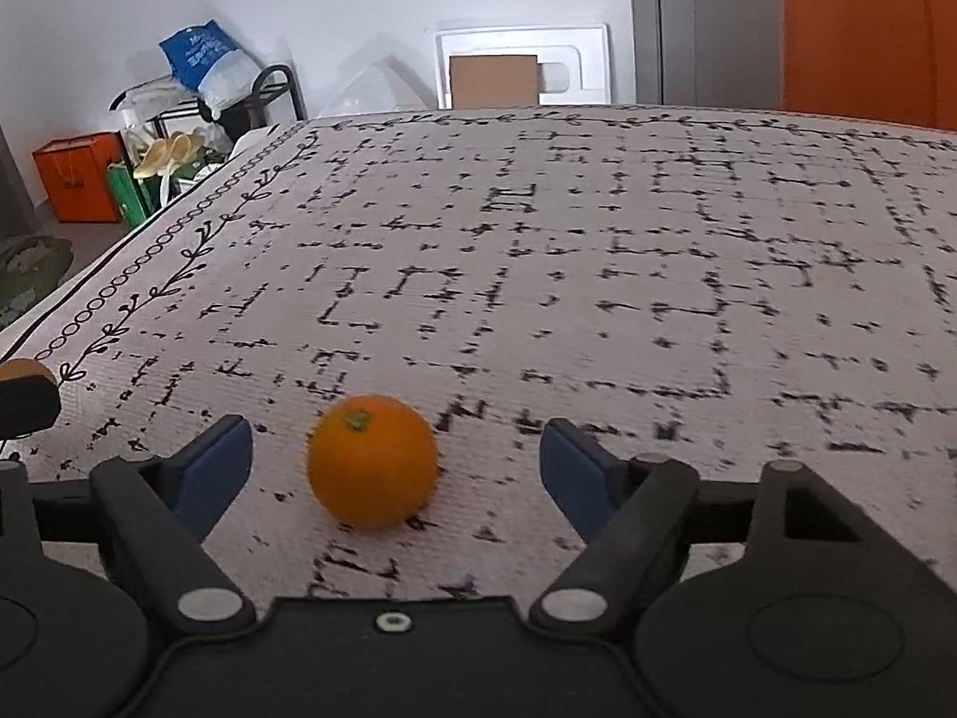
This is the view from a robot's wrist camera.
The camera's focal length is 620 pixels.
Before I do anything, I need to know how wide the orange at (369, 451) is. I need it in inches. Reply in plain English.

1.4 inches, roughly.

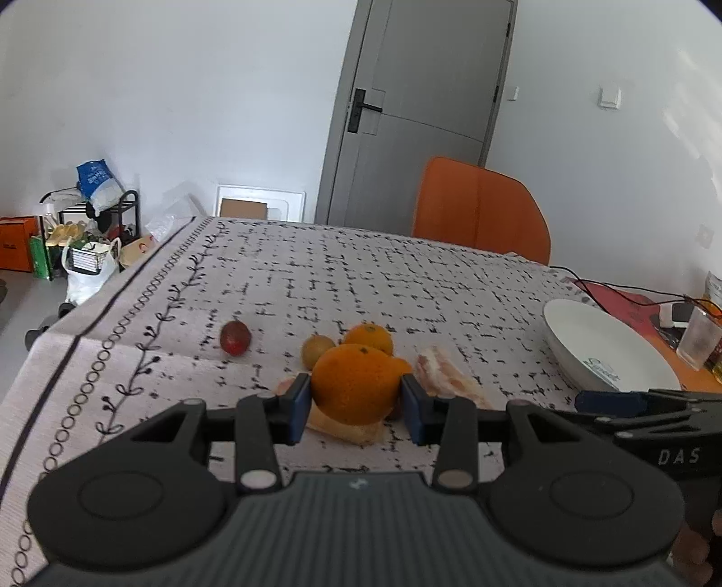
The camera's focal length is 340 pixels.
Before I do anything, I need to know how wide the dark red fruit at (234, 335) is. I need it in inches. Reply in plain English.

0.9 inches, roughly.

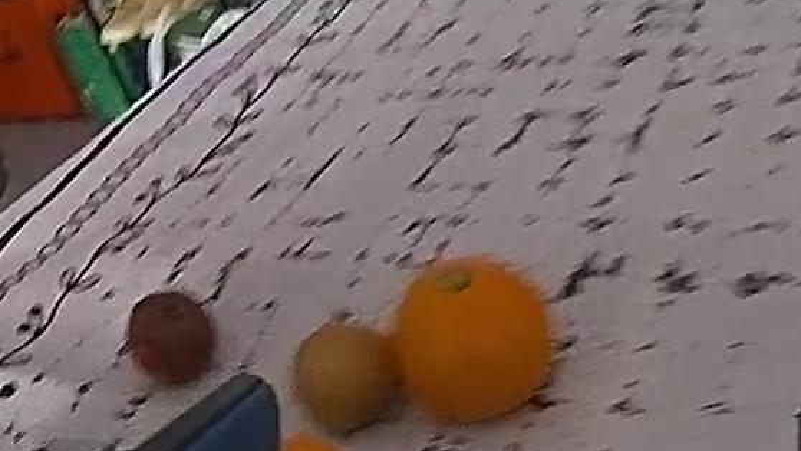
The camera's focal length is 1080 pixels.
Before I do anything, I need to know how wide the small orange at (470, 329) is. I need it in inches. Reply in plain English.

1.4 inches, roughly.

